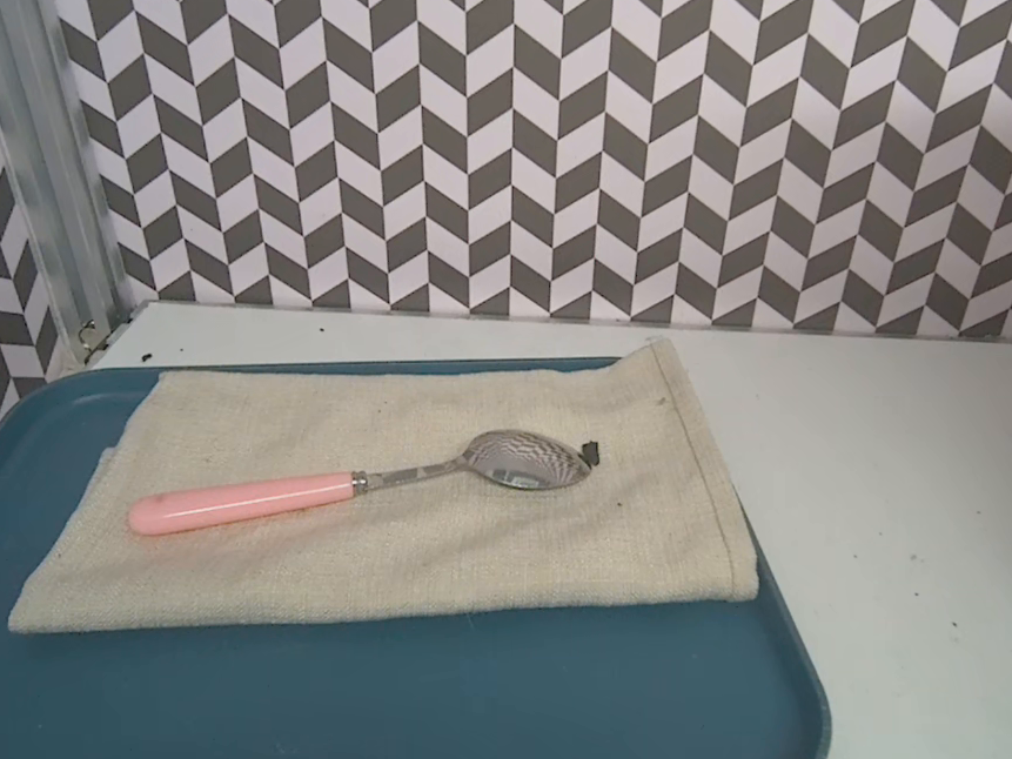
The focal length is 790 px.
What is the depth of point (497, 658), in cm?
26.9
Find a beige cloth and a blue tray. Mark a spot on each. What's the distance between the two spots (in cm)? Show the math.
Beige cloth: pixel (457, 543), depth ~ 29.5 cm
Blue tray: pixel (511, 725), depth ~ 25.0 cm
Difference across the image ~ 4.7 cm
Depth difference = 29.5 - 25.0 = 4.5 cm
Total distance = sqrt(difference across the image**2 + depth difference**2) = sqrt(4.7**2 + 4.5**2) = 6.5 cm
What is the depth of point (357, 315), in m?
0.485
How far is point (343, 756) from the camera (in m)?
0.241
